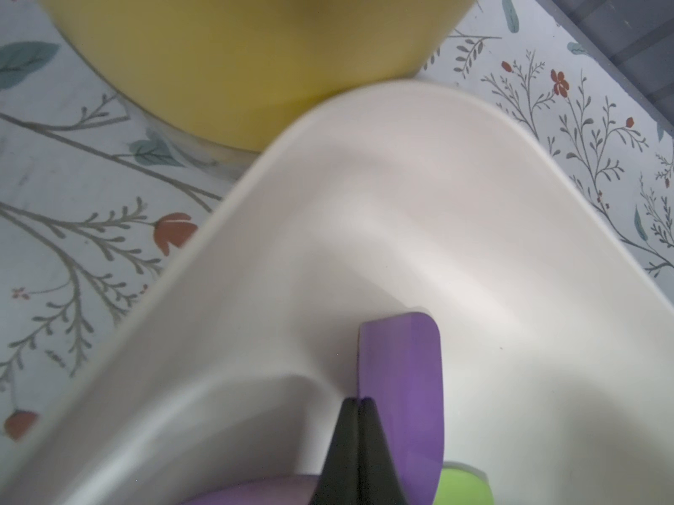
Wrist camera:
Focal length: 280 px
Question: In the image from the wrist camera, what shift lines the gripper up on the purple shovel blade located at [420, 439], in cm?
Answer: right 2.2, down 1.0

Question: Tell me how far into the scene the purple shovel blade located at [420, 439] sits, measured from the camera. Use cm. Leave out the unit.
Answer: 9.8

